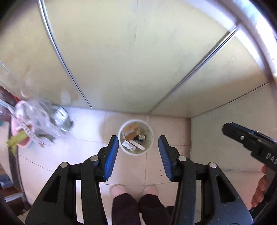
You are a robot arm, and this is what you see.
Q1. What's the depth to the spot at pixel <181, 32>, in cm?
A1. Maybe 14.2 cm.

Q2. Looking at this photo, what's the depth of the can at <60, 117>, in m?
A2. It's roughly 0.494 m from the lens.

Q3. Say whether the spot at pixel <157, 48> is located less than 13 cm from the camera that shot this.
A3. no

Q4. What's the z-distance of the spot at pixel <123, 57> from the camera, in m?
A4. Looks like 0.224 m.

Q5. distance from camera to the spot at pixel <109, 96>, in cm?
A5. About 45.1 cm.

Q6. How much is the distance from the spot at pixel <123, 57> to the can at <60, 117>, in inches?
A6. My estimate is 20.4 in.

